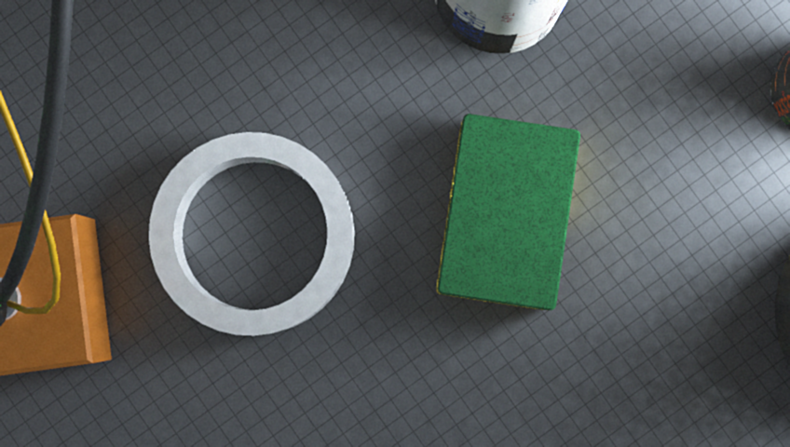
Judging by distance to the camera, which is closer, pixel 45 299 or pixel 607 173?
pixel 45 299

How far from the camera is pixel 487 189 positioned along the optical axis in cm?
61.8

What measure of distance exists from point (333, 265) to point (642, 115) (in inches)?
6.98

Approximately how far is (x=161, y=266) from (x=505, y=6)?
0.702 feet

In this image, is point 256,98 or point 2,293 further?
point 256,98

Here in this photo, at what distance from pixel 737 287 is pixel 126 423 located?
0.32 metres

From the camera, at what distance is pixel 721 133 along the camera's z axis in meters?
0.65

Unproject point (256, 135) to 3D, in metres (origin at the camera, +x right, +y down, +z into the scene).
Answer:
(-0.069, -0.044, 0.628)

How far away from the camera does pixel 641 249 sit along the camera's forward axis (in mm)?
647

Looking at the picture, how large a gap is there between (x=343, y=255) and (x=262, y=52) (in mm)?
117

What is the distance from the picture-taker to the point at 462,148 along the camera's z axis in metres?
0.62

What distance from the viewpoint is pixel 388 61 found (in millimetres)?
654

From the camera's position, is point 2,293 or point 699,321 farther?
point 699,321

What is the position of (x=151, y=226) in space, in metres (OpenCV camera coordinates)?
(-0.120, 0.002, 0.626)

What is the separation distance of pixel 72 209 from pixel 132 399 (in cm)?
10.3

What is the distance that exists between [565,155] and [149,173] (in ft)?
0.70

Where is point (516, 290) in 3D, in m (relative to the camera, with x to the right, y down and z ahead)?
(0.059, 0.032, 0.615)

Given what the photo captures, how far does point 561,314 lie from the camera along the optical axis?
0.65 meters

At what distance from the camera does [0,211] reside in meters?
0.65

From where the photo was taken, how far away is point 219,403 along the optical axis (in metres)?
0.64

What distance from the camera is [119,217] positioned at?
0.65 m
